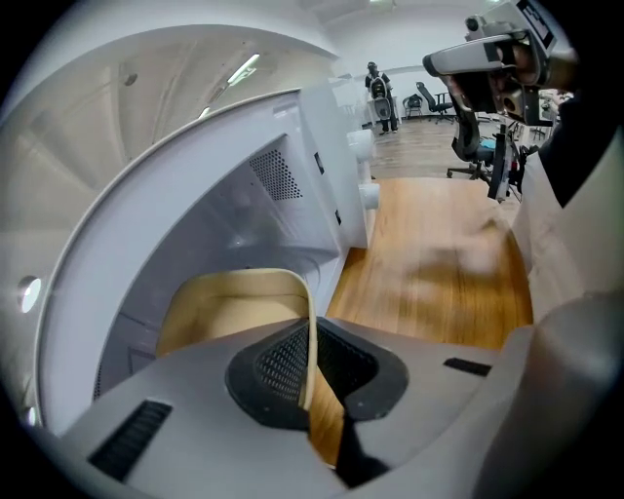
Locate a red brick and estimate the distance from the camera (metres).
I can't see the red brick here.
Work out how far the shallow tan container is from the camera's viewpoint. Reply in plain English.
It's 0.142 meters away.
